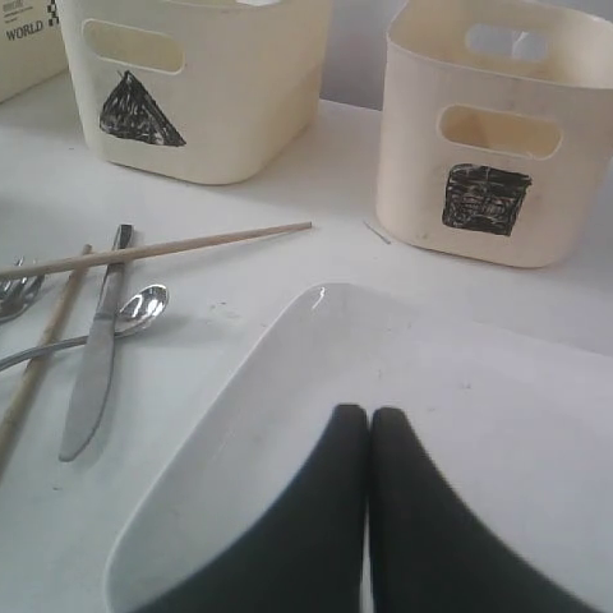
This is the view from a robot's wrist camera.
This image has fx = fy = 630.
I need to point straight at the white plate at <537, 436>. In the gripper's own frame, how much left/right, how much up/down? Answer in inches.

The sideways and vertical offset from the gripper's axis to the white plate at <537, 436> is 3.6 inches to the right and 4.9 inches down.

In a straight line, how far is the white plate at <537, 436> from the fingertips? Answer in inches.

The Euclidean distance from the gripper fingertips to the white plate at <537, 436> is 9.6 inches.

